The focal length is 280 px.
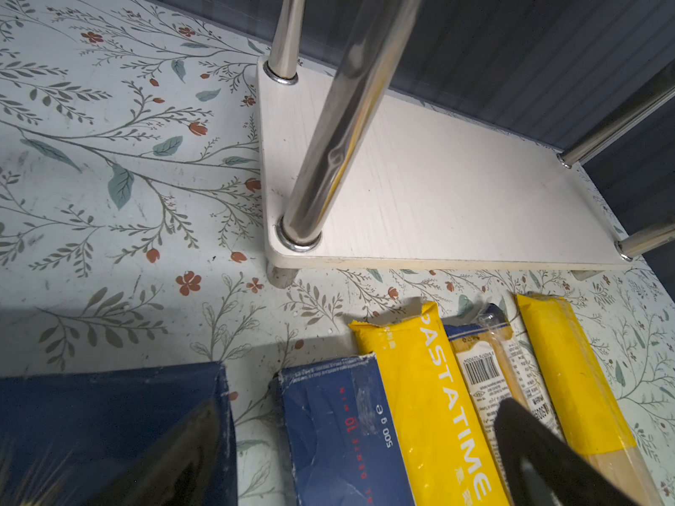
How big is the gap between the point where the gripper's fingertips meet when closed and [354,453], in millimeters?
92

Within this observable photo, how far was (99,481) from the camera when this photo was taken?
107 mm

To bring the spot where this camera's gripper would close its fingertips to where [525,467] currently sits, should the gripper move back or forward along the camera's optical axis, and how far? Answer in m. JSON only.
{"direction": "back", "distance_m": 0.017}

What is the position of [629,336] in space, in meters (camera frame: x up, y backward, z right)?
(-0.117, -0.395, 0.439)

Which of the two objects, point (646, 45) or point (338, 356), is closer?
point (338, 356)

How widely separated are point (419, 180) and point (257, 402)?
21.9cm

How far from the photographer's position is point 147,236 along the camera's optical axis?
0.220 metres

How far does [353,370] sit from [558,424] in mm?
244

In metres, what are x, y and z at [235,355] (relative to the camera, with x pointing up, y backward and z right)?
(-0.066, -0.203, -0.070)

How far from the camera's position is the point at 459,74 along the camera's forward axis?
0.507 metres

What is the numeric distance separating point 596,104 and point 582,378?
639 millimetres

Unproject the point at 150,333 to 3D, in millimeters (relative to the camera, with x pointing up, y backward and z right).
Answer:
(-49, -192, -120)

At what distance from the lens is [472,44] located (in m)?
0.466

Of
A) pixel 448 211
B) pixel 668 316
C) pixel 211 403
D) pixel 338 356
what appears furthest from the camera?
pixel 668 316

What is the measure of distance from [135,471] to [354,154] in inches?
4.76

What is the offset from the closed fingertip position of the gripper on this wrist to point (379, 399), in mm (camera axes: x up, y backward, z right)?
(-40, -94, 22)

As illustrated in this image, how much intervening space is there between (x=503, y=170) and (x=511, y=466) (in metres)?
0.341

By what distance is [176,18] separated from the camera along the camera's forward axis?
13.63 inches

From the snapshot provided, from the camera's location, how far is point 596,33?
47.2 cm

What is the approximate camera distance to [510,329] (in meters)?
0.275

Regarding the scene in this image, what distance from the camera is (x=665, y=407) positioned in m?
0.347

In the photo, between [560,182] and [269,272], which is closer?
[269,272]

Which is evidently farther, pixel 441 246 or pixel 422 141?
pixel 422 141

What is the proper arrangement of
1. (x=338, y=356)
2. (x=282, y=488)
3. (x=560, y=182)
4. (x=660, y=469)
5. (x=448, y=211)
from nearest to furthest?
(x=282, y=488), (x=338, y=356), (x=448, y=211), (x=660, y=469), (x=560, y=182)

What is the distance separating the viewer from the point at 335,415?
0.567 feet

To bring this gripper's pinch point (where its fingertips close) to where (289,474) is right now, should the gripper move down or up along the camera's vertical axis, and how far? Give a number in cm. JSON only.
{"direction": "down", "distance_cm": 6.5}

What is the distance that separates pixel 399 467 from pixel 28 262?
10.13 inches
